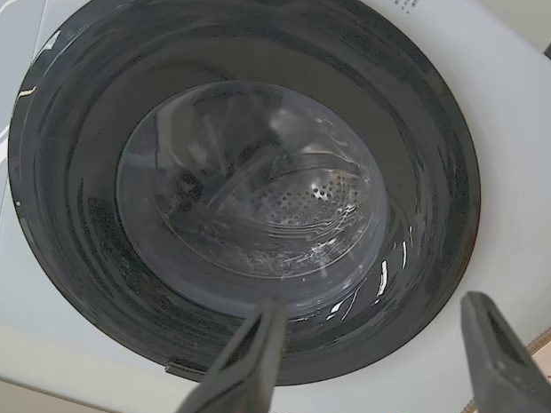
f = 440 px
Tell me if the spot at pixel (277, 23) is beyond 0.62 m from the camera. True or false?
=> False
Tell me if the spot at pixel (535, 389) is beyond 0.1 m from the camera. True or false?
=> False
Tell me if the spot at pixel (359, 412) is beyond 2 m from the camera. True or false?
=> False
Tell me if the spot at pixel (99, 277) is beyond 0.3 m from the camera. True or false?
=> True
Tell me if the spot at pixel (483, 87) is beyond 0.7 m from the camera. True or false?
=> False
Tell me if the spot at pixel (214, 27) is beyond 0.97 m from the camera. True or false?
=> False
